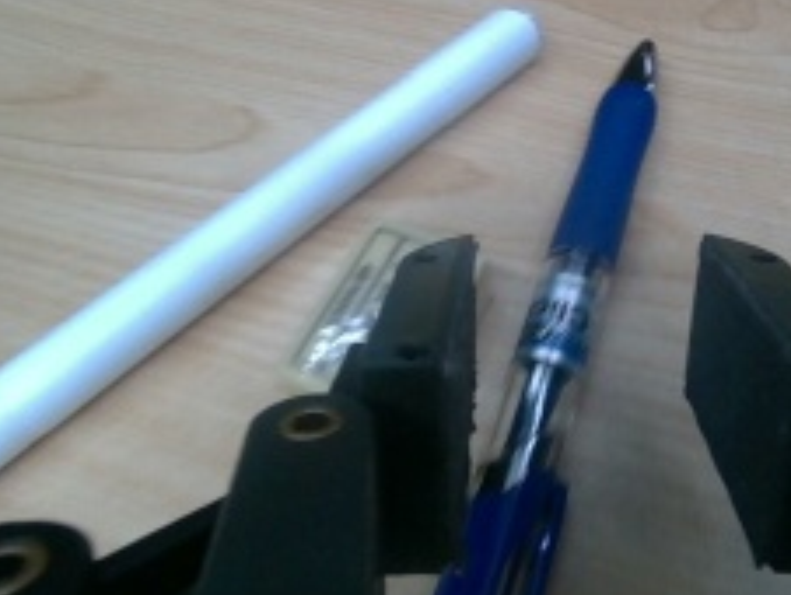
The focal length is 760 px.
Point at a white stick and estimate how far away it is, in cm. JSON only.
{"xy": [204, 271], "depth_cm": 13.1}
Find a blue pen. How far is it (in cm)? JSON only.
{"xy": [582, 250], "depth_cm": 12.8}
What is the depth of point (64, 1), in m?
0.184
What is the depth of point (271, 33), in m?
0.173
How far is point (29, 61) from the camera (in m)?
0.174
